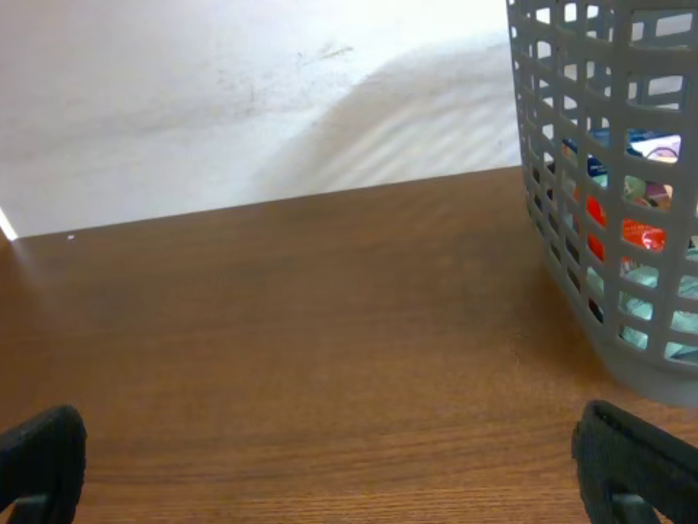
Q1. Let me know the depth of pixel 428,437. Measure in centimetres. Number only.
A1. 28.8

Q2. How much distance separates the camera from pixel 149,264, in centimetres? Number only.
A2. 54.4

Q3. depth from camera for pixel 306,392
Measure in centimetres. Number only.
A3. 33.6

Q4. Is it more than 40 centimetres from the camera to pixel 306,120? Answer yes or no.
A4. Yes

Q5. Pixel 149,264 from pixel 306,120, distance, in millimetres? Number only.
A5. 255

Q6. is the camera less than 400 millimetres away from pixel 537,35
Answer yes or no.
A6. Yes

